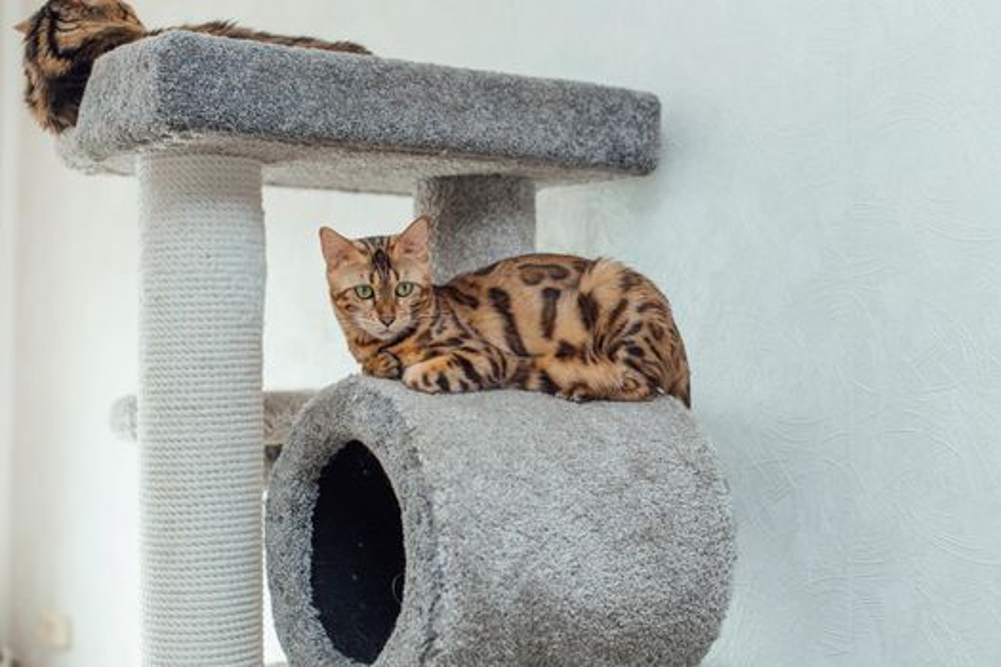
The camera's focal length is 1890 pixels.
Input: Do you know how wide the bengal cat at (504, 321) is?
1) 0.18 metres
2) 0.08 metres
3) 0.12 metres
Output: 3
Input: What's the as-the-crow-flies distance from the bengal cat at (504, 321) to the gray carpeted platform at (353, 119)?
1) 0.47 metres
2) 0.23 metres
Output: 2
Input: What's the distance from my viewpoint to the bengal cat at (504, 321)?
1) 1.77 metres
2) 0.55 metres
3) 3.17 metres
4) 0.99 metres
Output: 1
